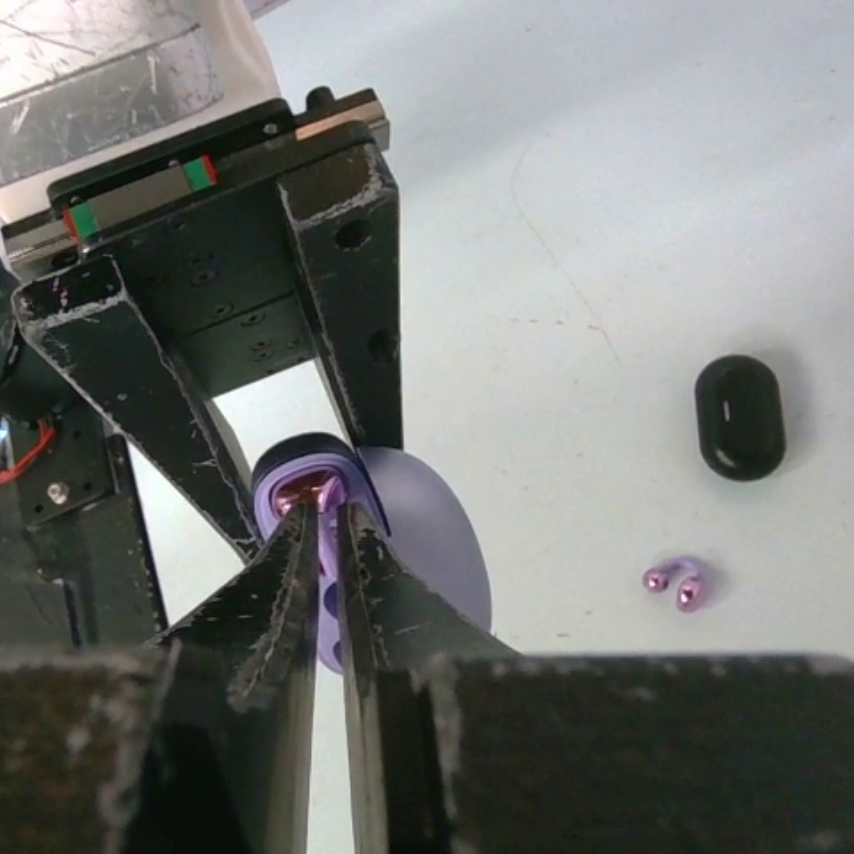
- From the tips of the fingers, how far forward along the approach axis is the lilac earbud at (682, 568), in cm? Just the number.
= 11.1
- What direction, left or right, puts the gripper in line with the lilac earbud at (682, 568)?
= right
